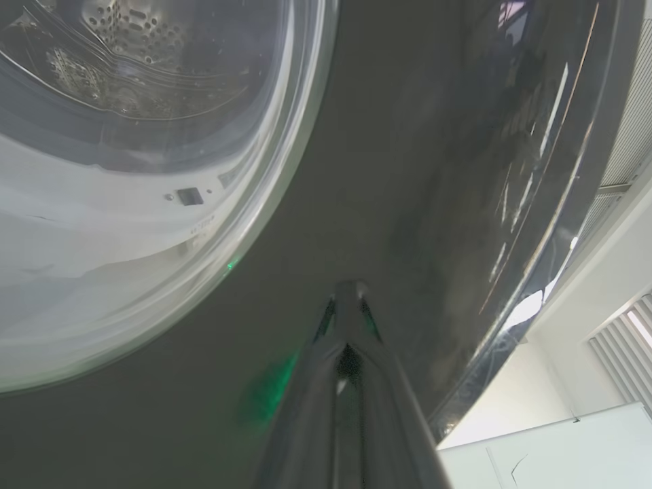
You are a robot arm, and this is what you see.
the depth at the spot at pixel <604, 433>? In metres, please. Answer: 1.19
camera to the spot at pixel <598, 257> distance pls
In metres, please. Answer: 2.00
Work out how far the spot at pixel <576, 316> is from the camera's viewpoint. In metres, please. Answer: 2.16
I wonder if the spot at pixel <651, 176> is further away from the camera than the spot at pixel <606, 351>. Answer: no
How far is the spot at pixel <581, 456> from me, looking through this camera? In metres, please. Answer: 1.15
Tell me the distance from the camera to the spot at pixel <590, 264>. In metres, please. Answer: 2.05
How far off is the spot at pixel <598, 257> from the spot at pixel <581, 456>? In metres, please. Answer: 1.37
How far apart are the spot at pixel <604, 433> and the spot at pixel <576, 316> in real space, point to point? In metres, please. Answer: 1.19
